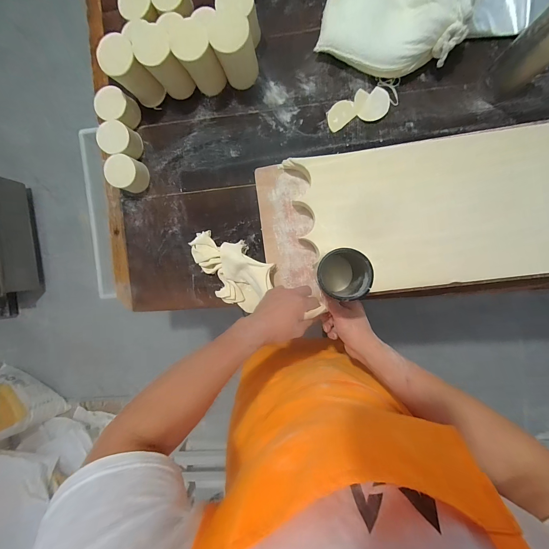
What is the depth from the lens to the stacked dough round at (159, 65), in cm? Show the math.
Opposite edges: (140, 22), (184, 99)
Real size parallel to the image plane ≈ 18.1 cm
Size in the image = sqrt((184 - 140)^2 + (99 - 22)^2) = 89 px
Focal length ≈ 280 px
Distance = focal length * real size / size in the image = 280 * 18.1 / 89 = 56.9 cm
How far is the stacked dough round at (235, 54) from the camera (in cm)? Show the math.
Opposite edges: (223, 10), (243, 90)
Real size parallel to the image plane ≈ 16.1 cm
Size in the image = sqrt((243 - 223)^2 + (90 - 10)^2) = 82 px
Distance = focal length * real size / size in the image = 280 * 16.1 / 82 = 55.0 cm
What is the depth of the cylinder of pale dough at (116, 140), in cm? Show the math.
Opposite edges: (96, 139), (142, 139)
Real size parallel to the image plane ≈ 10.2 cm
Size in the image = 142 - 96 = 46 px
Distance = focal length * real size / size in the image = 280 * 10.2 / 46 = 62.1 cm
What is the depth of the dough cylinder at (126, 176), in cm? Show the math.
Opposite edges: (103, 173), (149, 173)
Real size parallel to the image plane ≈ 10.1 cm
Size in the image = 149 - 103 = 46 px
Distance = focal length * real size / size in the image = 280 * 10.1 / 46 = 61.5 cm
